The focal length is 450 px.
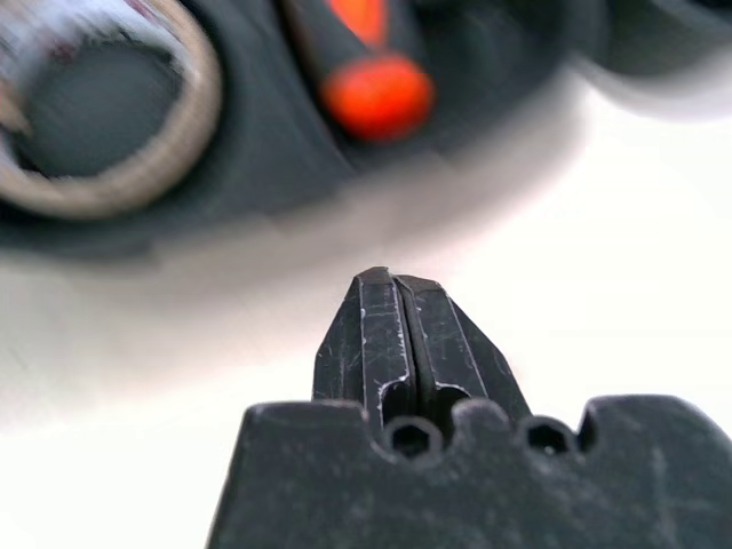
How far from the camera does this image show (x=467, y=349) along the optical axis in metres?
0.07

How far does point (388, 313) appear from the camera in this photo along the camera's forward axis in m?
0.07

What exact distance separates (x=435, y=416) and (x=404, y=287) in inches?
1.03

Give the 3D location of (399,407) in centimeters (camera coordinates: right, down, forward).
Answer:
(0.5, 1.9, 6.4)

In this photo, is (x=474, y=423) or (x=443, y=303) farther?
(x=443, y=303)

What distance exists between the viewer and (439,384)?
6.3 cm

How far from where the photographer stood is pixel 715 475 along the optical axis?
46 mm

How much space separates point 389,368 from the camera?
0.07m

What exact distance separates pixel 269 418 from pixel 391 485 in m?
0.02

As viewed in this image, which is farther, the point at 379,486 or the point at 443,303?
the point at 443,303

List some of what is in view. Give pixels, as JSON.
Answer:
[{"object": "tape roll", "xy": [198, 132]}]

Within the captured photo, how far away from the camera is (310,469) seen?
0.154 feet

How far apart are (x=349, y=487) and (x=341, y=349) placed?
0.090 feet

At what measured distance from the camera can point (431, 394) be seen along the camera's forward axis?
2.49 inches

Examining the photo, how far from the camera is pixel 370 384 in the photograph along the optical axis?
63 millimetres

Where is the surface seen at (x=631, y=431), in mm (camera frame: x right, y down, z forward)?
(31, 18, 51)
